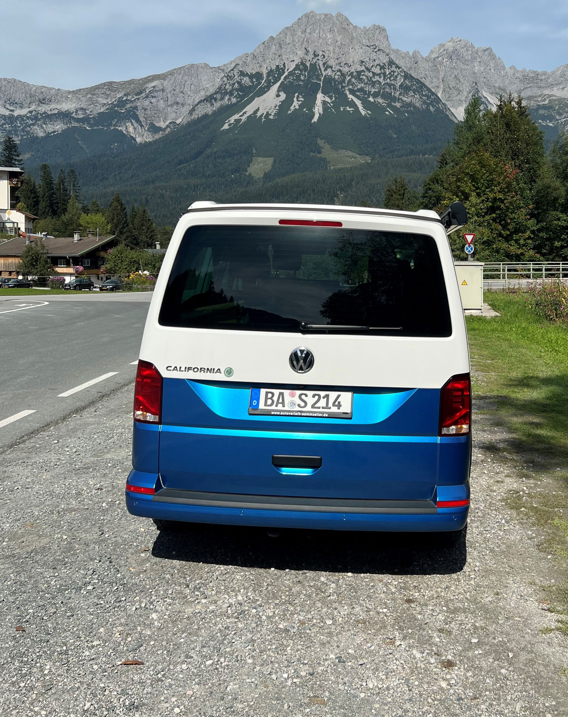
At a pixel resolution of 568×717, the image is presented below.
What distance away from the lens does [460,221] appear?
221 inches

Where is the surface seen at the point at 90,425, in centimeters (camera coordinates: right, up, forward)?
(-194, -67, 734)

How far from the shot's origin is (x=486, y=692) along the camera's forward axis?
9.30ft

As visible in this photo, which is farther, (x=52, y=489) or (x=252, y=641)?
(x=52, y=489)

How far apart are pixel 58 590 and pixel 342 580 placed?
146 cm

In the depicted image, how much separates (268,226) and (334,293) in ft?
1.56

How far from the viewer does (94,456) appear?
6.17 m

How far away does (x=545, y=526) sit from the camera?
15.6 ft

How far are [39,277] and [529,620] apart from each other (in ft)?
254

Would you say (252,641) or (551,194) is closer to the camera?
(252,641)

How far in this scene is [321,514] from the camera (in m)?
3.64

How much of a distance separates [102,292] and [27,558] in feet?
179

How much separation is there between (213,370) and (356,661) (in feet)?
4.89

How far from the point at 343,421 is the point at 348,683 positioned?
1.21 meters

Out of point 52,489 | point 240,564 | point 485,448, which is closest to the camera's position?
point 240,564

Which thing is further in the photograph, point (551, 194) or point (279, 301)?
point (551, 194)

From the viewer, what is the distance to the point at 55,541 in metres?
4.27

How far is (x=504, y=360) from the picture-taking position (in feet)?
41.9

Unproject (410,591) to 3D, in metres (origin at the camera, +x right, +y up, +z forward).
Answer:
(0.66, -1.21, 3.80)

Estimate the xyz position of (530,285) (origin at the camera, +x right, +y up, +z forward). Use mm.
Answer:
(8456, 2482, 25062)

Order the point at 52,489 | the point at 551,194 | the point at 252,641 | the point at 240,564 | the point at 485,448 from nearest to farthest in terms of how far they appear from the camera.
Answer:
the point at 252,641 < the point at 240,564 < the point at 52,489 < the point at 485,448 < the point at 551,194

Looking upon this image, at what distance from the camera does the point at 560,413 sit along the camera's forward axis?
8.14 m

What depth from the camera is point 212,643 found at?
3.17 meters
